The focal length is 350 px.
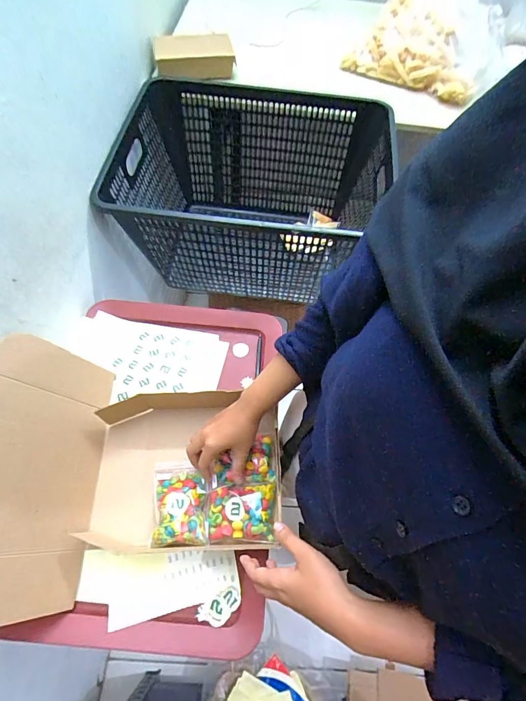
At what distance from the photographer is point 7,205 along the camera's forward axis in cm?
44.9

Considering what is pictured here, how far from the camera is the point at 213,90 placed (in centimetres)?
85.4

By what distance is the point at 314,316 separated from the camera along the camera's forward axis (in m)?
0.411

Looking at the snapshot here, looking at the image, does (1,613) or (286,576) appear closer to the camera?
(286,576)

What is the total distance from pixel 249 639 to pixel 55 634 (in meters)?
0.251

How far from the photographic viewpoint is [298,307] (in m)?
0.974

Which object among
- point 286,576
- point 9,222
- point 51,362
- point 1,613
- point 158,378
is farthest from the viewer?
point 158,378

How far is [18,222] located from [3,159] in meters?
0.074

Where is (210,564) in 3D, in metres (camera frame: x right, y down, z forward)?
(-0.075, 0.308, 0.507)

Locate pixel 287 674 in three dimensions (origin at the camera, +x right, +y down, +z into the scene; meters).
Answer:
(0.060, 0.781, 0.849)

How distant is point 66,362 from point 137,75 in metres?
0.762

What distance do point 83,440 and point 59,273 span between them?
0.893 feet

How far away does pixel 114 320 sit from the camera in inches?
26.39

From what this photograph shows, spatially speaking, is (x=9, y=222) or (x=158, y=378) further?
(x=158, y=378)

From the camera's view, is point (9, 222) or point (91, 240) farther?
point (91, 240)

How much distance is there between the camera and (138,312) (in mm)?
681

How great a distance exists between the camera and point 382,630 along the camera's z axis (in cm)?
29.2

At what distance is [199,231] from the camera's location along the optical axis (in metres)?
0.662

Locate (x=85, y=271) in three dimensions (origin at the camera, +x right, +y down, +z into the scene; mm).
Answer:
(-330, -146, 655)

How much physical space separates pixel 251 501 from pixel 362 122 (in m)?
0.905

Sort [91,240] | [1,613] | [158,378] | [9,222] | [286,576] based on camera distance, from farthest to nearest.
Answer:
[91,240]
[158,378]
[9,222]
[1,613]
[286,576]

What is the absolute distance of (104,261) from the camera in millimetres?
787

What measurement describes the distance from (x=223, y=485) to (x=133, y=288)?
1.997 feet
